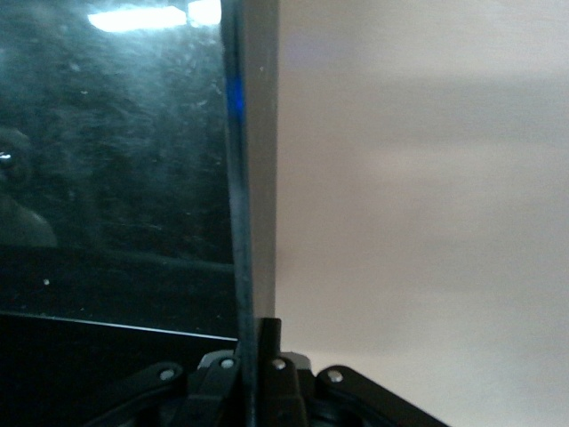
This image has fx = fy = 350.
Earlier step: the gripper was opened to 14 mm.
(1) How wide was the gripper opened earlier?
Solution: The gripper was opened to 14 mm.
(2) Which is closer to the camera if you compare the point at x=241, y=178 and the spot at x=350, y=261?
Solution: the point at x=241, y=178
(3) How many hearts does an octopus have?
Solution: Three hearts
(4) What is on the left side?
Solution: A dark, glossy panel
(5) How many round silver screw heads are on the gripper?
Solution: There are four round silver screw heads on the gripper.
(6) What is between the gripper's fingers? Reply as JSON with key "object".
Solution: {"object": "edge of a dark panel"}
